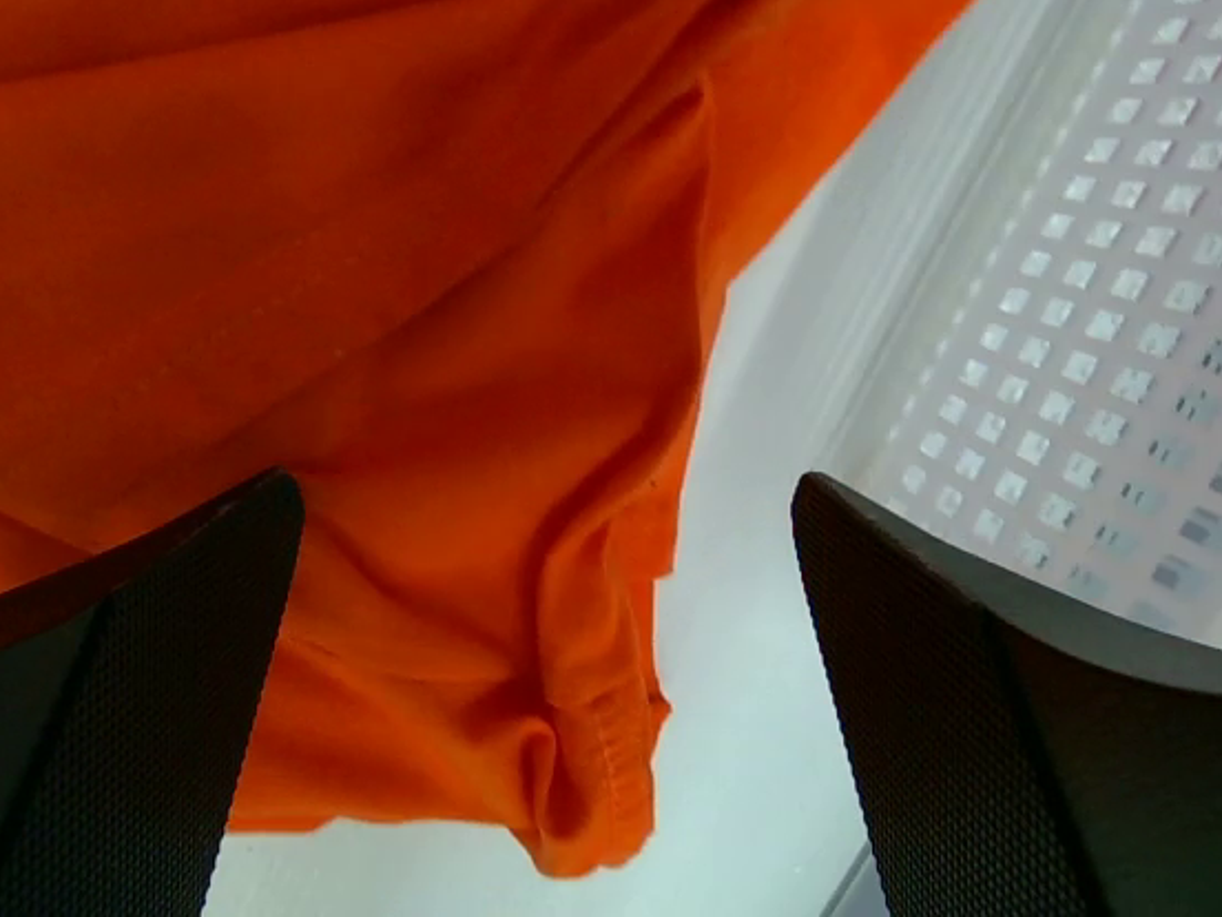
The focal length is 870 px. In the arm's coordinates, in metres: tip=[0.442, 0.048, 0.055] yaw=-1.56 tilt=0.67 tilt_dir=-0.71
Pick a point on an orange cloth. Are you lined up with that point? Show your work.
Orange cloth: pixel (368, 173)
Spot straight below the gripper: (512, 462)
Offset right in the picture ≈ -0.019 m
Offset up in the picture ≈ 0.052 m
Picture right, in the arm's axes = (cos(yaw), sin(yaw)) = (cos(-1.56), sin(-1.56)) = (0.011, -1.000)
Picture up, in the arm's axes = (-sin(yaw), cos(yaw)) = (1.000, 0.011)
Move = offset right × picture right + offset up × picture up = -0.019 × (0.011, -1.000) + 0.052 × (1.000, 0.011) = (0.052, 0.020) m
Target = tip + move = (0.442, 0.048) + (0.052, 0.020) = (0.494, 0.068) m
Distance to move = √(0.052² + 0.020²) = 0.056 m
Lined up (within 0.02 m)? 0.056 ≥ 0.02, so no
